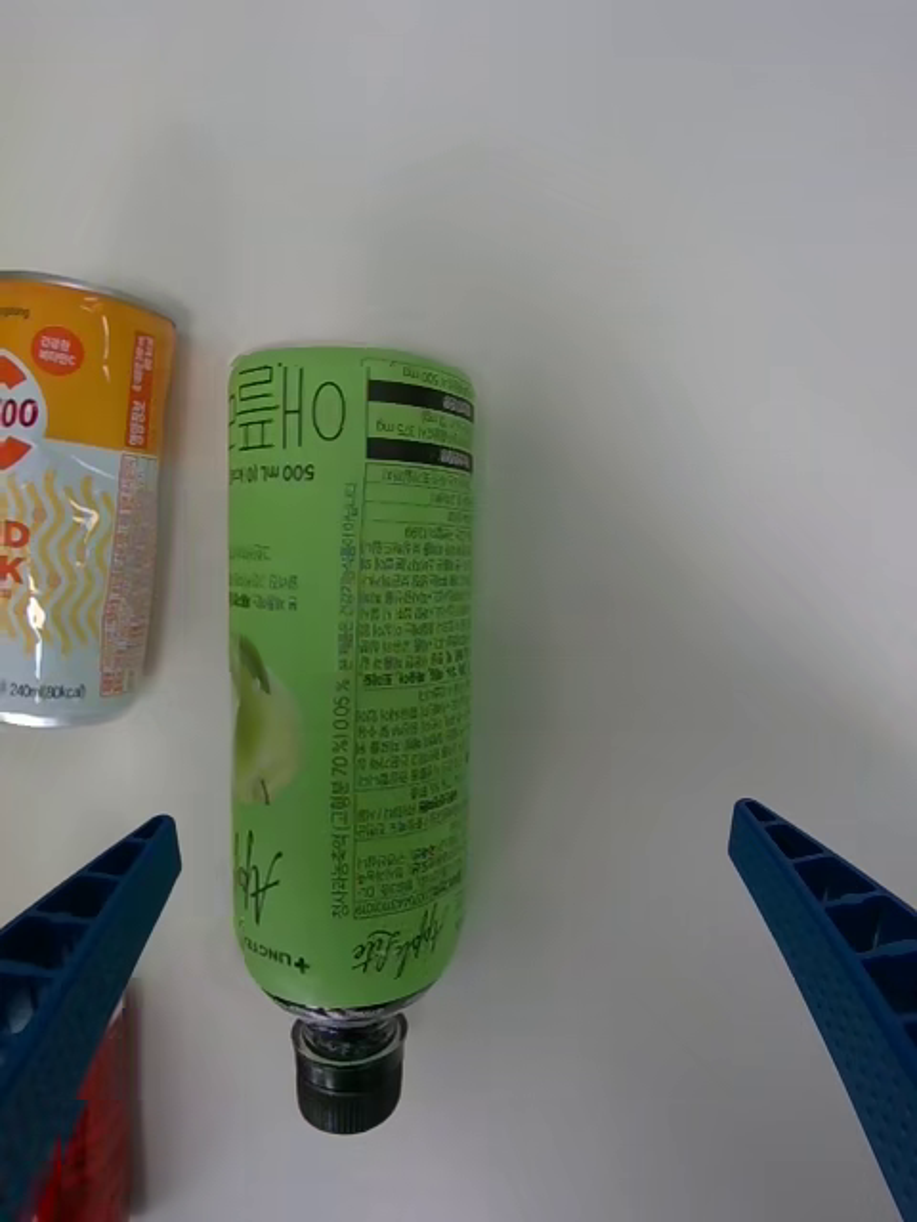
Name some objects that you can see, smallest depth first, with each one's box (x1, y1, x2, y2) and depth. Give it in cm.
green plastic bottle: [229, 348, 474, 1132], 16.8 cm
orange and white can: [0, 271, 176, 726], 21.4 cm
red can: [21, 1002, 132, 1222], 25.0 cm

